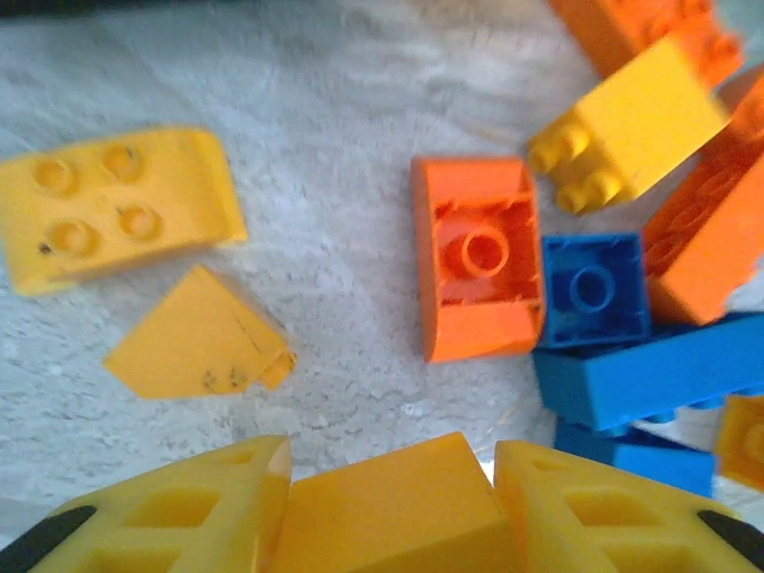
[INFO] the upturned blue brick seen at (592,288) width (real): 30 millimeters
[INFO] 3D dist the long blue brick seen at (655,376) to the grey marbled table seen at (333,108): 124 millimeters
[INFO] camera-to-upturned blue brick seen at (592,288) distance: 138 millimeters
[INFO] sensor-to-orange brick seen at (478,275) distance: 131 millimeters
